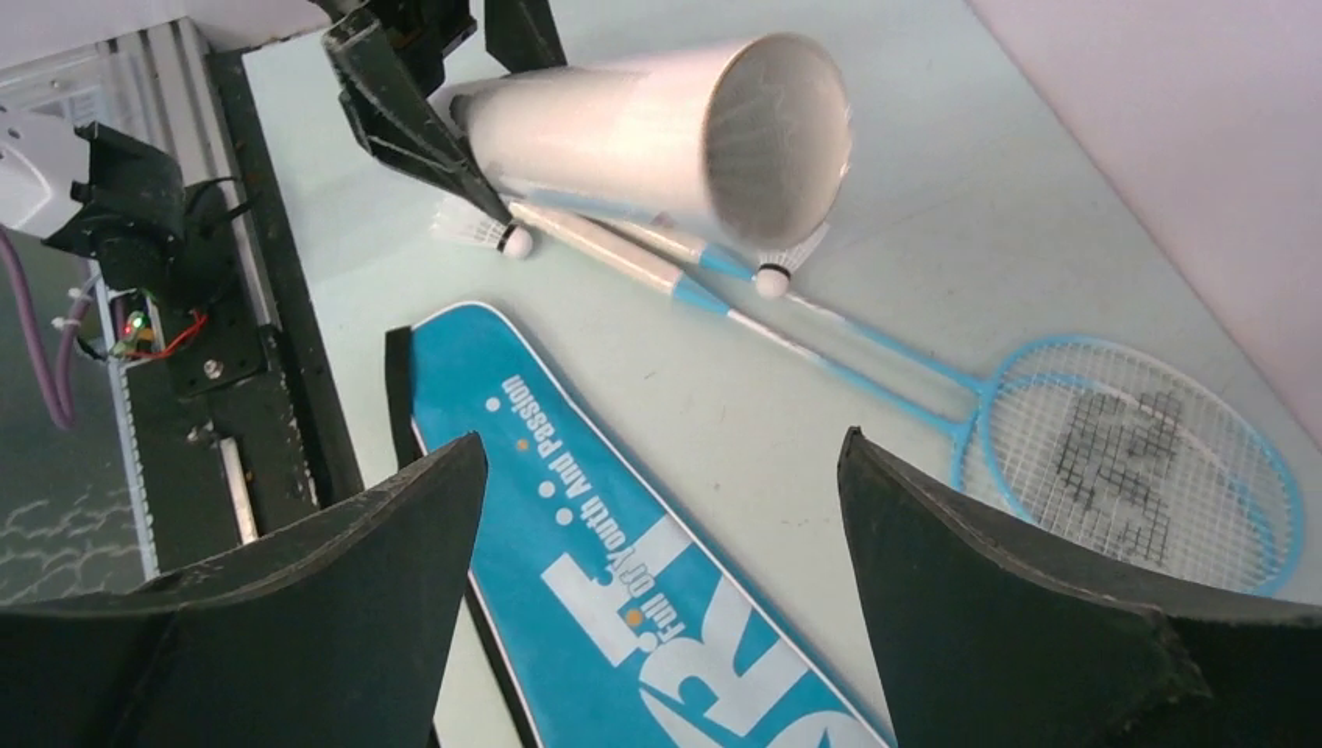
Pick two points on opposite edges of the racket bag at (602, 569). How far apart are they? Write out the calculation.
Physical size ≈ 16.5 cm
Edges: (494, 668), (672, 506)
Size in the image = √((672 - 494)² + (668 - 506)²) = 241 px
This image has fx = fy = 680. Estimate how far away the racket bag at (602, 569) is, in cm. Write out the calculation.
Distance from the camera = focal length · physical size / size in the image = 680 · 16.5 / 241 = 46.6 cm
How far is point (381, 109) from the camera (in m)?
0.296
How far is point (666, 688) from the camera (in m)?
0.455
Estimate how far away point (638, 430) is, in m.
0.530
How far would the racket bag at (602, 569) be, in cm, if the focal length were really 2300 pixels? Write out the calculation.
Distance from the camera = focal length · physical size / size in the image = 2300 · 16.5 / 241 = 157.5 cm
